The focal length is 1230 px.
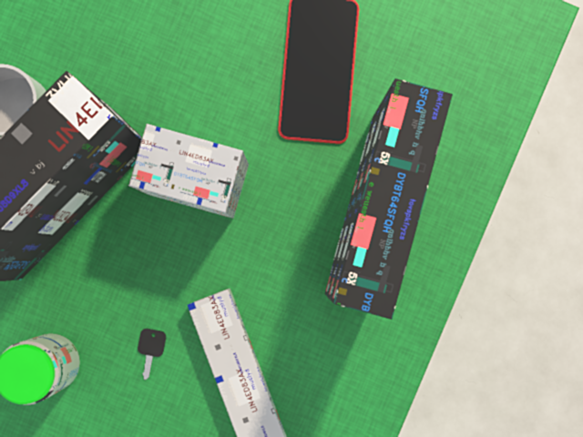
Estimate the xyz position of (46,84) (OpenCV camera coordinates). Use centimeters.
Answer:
(-26.0, -14.2, 130.3)

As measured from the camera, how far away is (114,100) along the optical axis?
1.303 metres

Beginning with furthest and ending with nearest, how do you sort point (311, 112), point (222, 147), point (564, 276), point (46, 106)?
point (564, 276)
point (311, 112)
point (222, 147)
point (46, 106)

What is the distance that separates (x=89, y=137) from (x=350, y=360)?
41.9 centimetres

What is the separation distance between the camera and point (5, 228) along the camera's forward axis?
3.347ft

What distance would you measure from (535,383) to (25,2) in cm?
107.4

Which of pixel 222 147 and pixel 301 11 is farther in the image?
pixel 301 11

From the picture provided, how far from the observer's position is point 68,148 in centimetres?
101.7

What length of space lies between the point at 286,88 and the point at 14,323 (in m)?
0.378

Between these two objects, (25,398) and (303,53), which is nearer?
(25,398)

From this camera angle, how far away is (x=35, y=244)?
1.195 meters

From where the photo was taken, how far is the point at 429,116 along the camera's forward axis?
3.353ft

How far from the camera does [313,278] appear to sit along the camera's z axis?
129.7 cm

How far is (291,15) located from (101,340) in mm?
397

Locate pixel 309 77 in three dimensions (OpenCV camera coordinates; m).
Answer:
(0.019, -0.148, 1.295)

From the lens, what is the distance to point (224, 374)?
4.113 feet

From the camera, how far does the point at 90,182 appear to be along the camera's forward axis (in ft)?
3.854

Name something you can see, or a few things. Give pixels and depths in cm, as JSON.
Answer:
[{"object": "box", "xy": [189, 170], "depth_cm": 113.5}]
